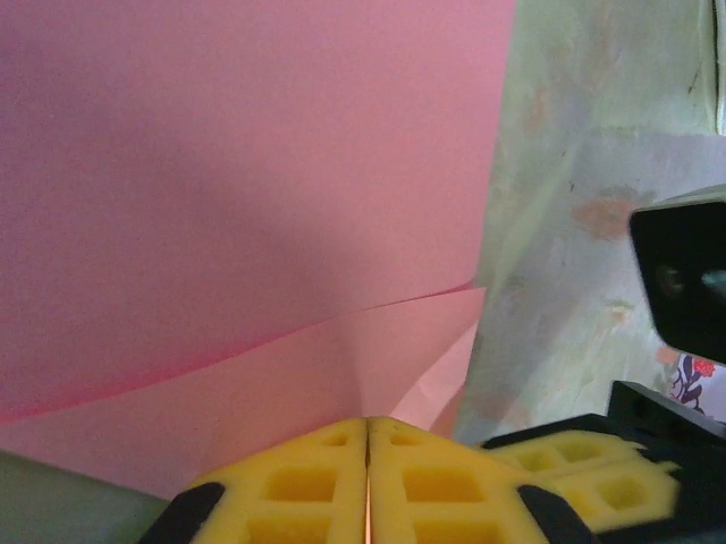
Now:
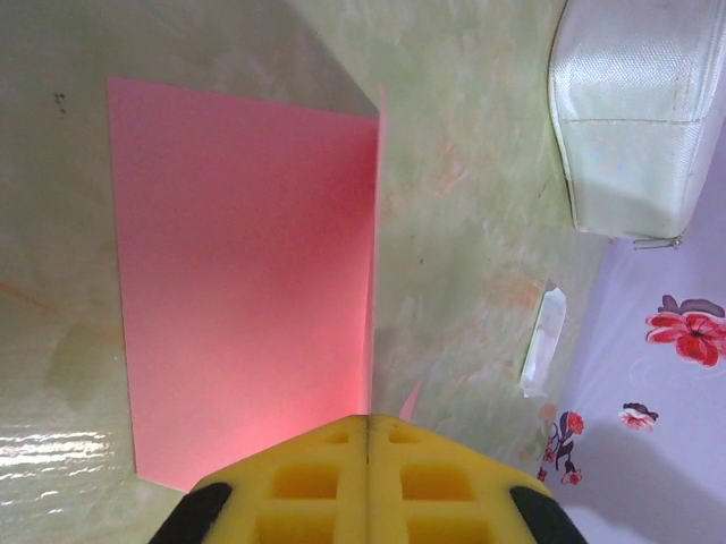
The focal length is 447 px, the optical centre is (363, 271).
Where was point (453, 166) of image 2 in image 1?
[609, 46]
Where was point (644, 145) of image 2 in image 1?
out of view
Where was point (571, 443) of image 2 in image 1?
[698, 387]
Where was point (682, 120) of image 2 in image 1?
out of view
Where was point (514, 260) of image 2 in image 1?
[660, 178]
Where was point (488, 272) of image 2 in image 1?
[635, 197]
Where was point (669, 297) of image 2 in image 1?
out of view
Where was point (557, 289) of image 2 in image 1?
hidden
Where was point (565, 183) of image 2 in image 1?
[715, 70]
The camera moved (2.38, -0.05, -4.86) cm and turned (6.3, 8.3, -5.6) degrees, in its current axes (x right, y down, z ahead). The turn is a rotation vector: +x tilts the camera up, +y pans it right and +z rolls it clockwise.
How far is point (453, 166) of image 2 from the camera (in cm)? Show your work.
Match in image 1: (609, 46)
Lens distortion: small
With the camera's turn undone = (609, 46) rotated by (-6.3, -8.3, 5.6) degrees = (538, 136)
Parallax in x = 538 − 453 = 85 px
Pixels from centre = 538 − 363 = 175 px
Depth = (focal length × move right − pixels from centre × move ahead) ÷ parallax = (447 × 2.38 − 175 × (-4.86)) ÷ 85 = (1063.86 − (-850.5)) ÷ 85 = 1914.36 ÷ 85 = 22.5 cm
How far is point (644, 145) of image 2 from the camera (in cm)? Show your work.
Match in image 1: out of view, so can't triangulate
Estimated depth ≈ 30.4 cm
